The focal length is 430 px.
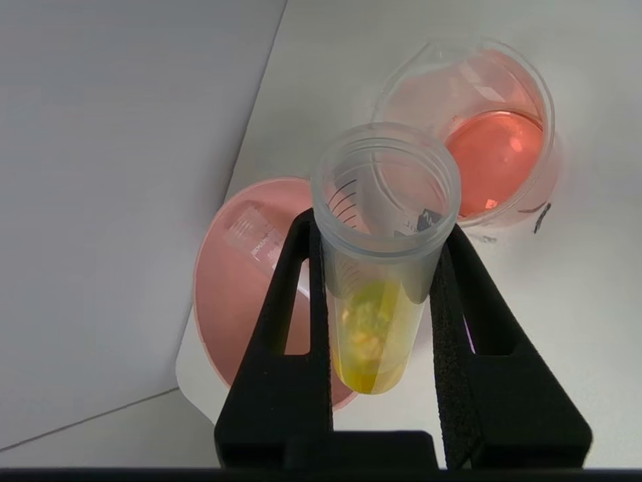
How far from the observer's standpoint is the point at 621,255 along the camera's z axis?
238 mm

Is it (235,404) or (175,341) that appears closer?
(235,404)

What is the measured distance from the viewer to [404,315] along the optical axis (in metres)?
0.120

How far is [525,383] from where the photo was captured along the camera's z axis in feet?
0.231

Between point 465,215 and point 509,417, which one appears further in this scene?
point 465,215

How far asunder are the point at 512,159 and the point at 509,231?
4.5cm

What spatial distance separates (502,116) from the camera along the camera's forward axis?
0.267m

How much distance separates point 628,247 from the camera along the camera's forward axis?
9.27 inches

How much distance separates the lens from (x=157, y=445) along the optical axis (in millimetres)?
456

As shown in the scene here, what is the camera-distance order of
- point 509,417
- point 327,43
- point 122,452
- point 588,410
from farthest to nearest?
point 122,452, point 327,43, point 588,410, point 509,417

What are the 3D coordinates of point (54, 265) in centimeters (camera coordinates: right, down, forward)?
(-17.8, 1.6, 29.4)

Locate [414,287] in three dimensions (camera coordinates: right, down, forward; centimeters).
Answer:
(2.4, 1.2, 10.9)

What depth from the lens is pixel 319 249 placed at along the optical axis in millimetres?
110

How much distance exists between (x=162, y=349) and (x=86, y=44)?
268mm

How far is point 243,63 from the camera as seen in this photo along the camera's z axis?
349 millimetres

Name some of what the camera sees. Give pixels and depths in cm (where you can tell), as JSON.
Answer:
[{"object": "beaker", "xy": [467, 134]}, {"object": "bowl", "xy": [227, 281], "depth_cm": 32.3}]

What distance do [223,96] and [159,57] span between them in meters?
0.064

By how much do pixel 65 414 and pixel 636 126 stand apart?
44.4cm
